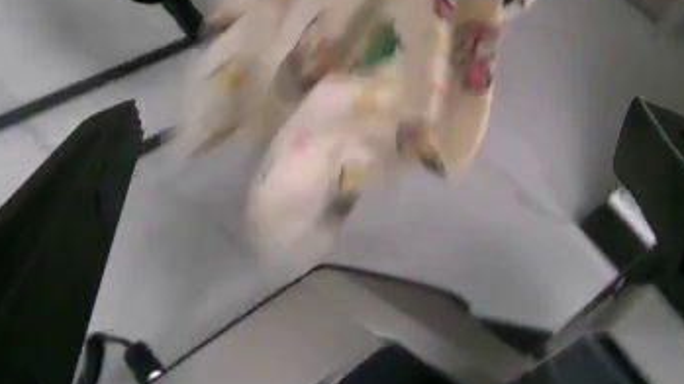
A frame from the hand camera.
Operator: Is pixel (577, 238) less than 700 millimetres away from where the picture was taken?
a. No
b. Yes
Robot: a
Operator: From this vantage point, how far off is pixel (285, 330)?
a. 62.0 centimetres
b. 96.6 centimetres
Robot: a
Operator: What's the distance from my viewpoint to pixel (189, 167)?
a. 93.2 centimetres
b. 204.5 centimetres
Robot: a
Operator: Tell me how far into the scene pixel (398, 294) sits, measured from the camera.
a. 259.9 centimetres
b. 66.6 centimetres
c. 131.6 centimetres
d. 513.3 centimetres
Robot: b
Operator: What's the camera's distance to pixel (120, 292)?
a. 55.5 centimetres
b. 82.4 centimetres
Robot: b
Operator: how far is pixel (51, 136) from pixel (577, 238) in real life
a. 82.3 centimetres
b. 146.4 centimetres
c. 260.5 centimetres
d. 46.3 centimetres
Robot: a
